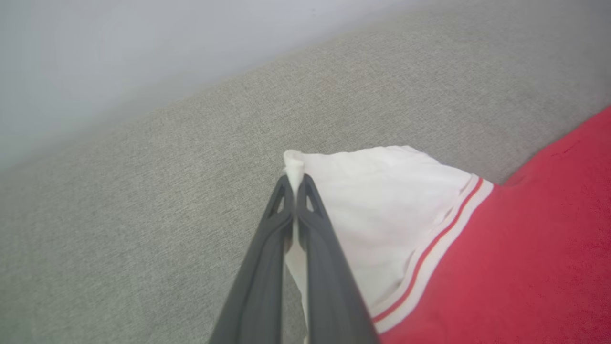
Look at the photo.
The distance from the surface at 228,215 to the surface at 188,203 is 0.036 metres.
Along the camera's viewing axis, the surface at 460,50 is 0.266 metres out.
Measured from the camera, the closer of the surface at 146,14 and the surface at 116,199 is the surface at 116,199.
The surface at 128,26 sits 0.281 metres from the camera.
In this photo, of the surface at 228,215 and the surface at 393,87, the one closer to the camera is the surface at 228,215.
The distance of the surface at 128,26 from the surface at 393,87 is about 0.327 metres.
